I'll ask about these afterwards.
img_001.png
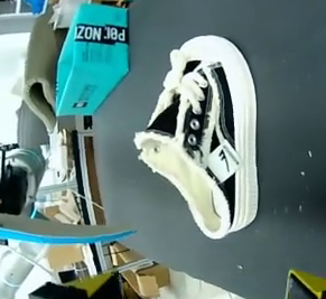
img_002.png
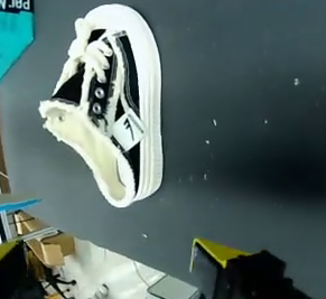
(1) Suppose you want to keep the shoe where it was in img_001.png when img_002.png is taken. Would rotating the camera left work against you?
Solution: no
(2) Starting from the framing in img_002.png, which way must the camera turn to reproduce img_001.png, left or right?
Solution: left
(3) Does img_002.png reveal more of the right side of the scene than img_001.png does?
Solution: yes
